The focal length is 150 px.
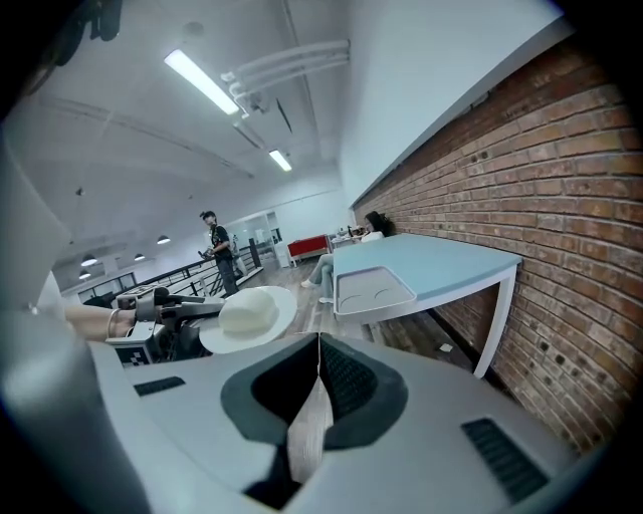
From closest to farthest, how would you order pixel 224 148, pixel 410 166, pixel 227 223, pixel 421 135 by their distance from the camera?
pixel 421 135
pixel 410 166
pixel 224 148
pixel 227 223

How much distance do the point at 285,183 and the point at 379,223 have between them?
397.9cm

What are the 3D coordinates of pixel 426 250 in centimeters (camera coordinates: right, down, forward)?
(61.7, -5.0, 78.5)

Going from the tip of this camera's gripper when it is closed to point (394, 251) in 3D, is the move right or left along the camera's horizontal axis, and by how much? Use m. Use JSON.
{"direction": "right", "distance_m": 0.492}

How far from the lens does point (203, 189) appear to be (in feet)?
14.076

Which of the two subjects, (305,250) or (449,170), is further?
(305,250)

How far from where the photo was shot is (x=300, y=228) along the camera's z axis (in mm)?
4920

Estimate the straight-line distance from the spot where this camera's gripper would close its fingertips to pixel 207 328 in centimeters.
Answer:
17.1

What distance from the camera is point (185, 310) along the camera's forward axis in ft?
0.580

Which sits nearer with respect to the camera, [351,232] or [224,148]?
[351,232]

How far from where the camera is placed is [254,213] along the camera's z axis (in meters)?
4.885

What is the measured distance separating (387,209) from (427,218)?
910mm

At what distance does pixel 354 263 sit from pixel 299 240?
12.575ft

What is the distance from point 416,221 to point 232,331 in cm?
155.2

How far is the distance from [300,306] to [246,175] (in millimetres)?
4707

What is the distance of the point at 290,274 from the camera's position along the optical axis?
392.1cm

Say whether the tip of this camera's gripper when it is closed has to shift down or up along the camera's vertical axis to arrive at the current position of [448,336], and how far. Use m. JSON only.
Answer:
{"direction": "down", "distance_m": 0.560}

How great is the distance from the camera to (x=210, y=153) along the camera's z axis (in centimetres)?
261.2

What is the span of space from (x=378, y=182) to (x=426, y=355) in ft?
6.515

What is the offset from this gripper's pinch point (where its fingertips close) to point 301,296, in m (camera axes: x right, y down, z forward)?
(-0.304, 0.567, 2.335)

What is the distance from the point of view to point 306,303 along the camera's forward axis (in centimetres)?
215.4

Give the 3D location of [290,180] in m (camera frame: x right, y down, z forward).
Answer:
(-0.986, -2.596, 4.626)

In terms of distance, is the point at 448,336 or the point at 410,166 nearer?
the point at 448,336

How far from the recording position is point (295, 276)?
364.4 cm

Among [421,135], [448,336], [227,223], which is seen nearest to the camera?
[421,135]

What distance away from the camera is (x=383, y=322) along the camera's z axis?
4.444 ft

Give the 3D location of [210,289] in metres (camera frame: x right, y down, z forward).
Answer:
(-2.880, 0.801, 3.427)
